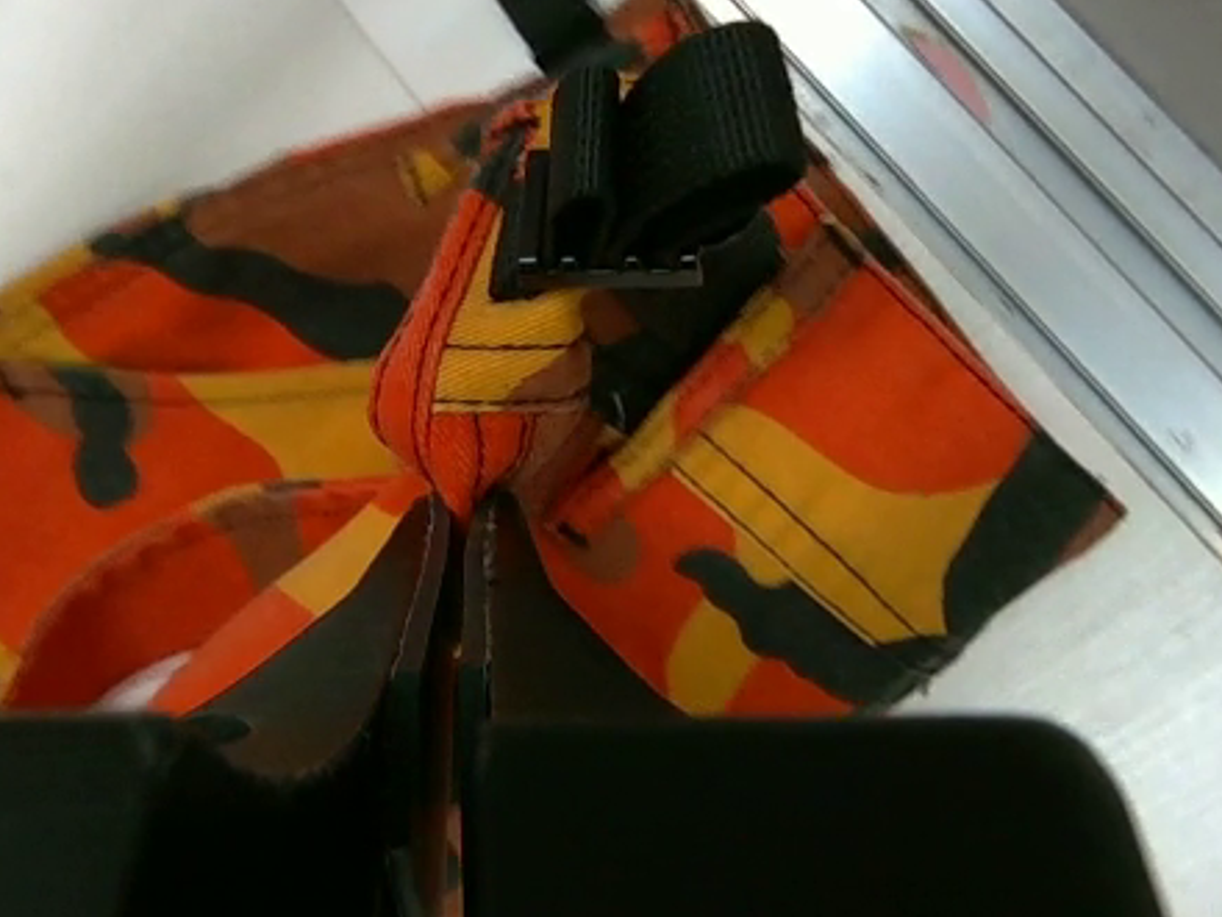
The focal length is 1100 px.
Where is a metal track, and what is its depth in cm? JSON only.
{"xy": [956, 90], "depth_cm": 25.0}
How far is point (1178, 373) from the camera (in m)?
0.240
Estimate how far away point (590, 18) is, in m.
0.232
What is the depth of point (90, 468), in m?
0.283
